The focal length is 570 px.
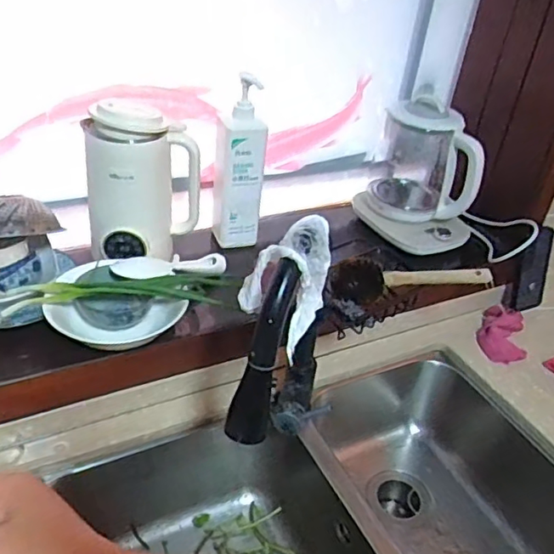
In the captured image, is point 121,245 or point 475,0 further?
point 475,0

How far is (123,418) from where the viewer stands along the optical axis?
0.825 meters

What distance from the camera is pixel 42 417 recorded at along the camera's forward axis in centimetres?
77.2

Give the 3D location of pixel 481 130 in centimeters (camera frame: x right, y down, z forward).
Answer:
(37.6, -27.0, 105.2)

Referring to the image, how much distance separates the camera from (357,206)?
3.640 feet

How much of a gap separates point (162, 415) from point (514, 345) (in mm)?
617

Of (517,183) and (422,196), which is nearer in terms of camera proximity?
(517,183)

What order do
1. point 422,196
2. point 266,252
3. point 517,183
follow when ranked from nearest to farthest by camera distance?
point 266,252, point 517,183, point 422,196

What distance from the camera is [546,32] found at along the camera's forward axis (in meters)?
0.872

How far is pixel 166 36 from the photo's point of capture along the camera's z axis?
84.3cm

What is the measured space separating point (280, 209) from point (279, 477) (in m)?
0.529

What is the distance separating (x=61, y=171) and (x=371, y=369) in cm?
58.8

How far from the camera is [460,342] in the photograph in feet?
3.352

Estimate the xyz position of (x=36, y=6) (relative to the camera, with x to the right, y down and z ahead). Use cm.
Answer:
(-31.3, -35.3, 74.5)

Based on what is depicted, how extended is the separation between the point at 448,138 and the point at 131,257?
1.827ft

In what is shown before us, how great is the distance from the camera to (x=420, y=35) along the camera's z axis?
3.292ft

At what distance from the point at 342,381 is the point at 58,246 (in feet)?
1.673

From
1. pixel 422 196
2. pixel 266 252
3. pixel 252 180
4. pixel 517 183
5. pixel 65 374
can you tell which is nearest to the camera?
pixel 266 252

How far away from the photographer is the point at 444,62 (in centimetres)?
105.2

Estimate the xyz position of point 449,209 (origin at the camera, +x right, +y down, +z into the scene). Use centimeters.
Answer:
(32.0, -12.5, 105.8)

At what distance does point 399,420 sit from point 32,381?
64.9cm

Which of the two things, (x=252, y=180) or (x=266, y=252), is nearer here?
(x=266, y=252)

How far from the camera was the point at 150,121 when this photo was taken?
0.792 m
